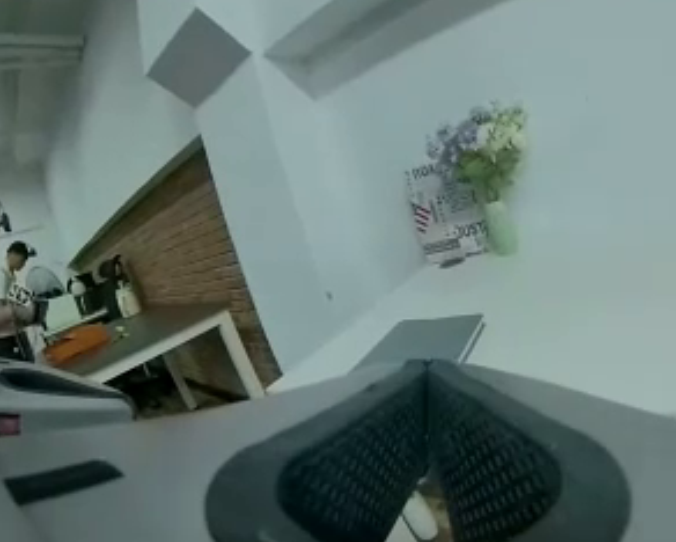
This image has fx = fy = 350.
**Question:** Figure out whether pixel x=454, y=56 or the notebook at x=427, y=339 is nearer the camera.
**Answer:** notebook at x=427, y=339

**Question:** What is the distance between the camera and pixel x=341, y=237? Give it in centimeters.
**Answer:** 108.0

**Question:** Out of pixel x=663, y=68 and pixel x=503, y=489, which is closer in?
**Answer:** pixel x=503, y=489

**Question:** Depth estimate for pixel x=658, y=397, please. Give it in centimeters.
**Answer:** 20.8

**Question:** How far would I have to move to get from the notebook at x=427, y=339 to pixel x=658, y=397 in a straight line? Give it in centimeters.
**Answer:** 30.3

